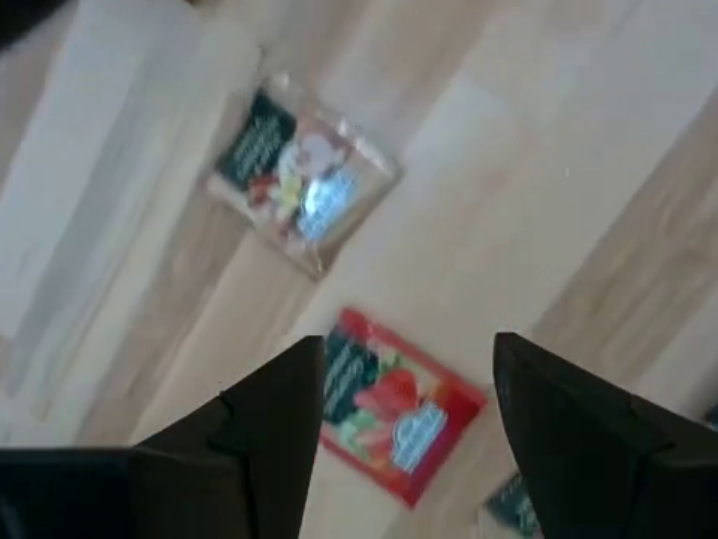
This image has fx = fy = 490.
(1) Is the flat red sachet @ (401, 424) at a distance of less than 20 cm from the tips of the gripper fingers? Yes or no?
Solution: Yes.
(2) Is the pale sachet @ (302, 177) at a distance of less than 20 cm from the tips of the gripper fingers? Yes or no?
Solution: Yes.
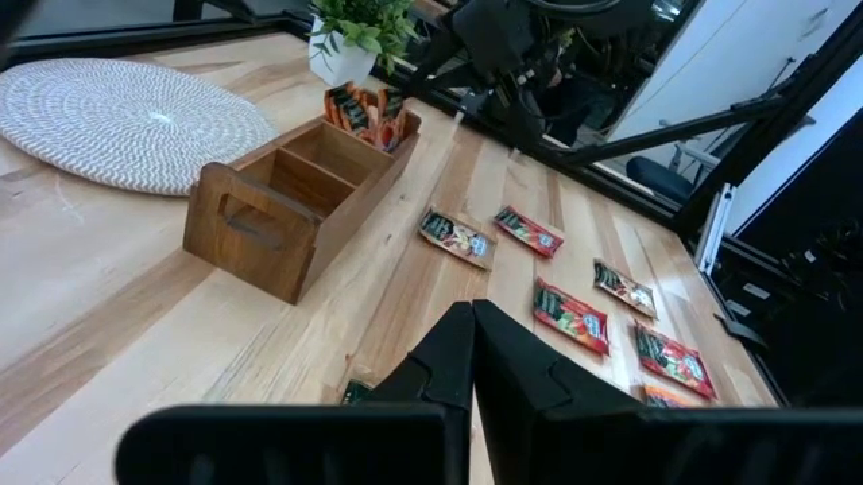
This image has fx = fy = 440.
(3) Is the brown wooden three-compartment tray @ (290, 208) at a distance of less than 34 cm from the tips of the gripper fingers? Yes or no?
Solution: Yes.
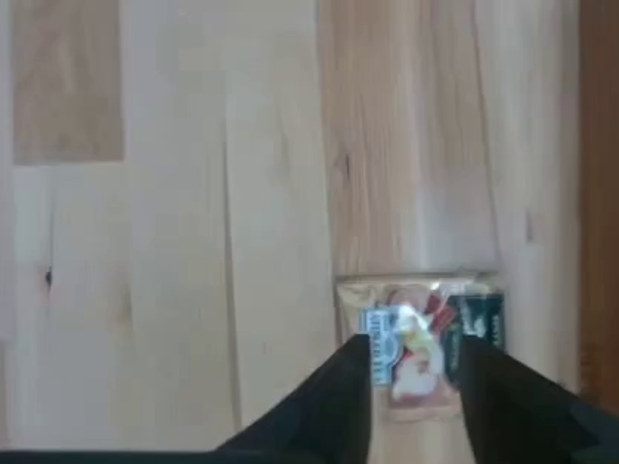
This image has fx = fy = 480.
(4) Is the pale tea sachet @ (421, 319) at a distance of less than 7.2 cm from the tips of the gripper fingers? Yes or no?
Solution: No.
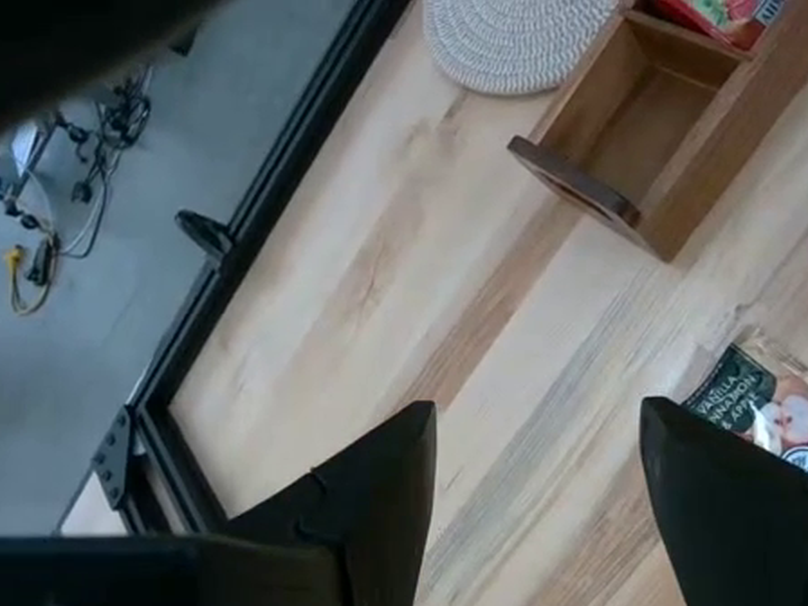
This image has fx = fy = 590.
(5) Is the pale sachet @ (783, 421) at a distance of less than 8.9 cm from the tips of the gripper fingers? Yes or no?
Solution: No.
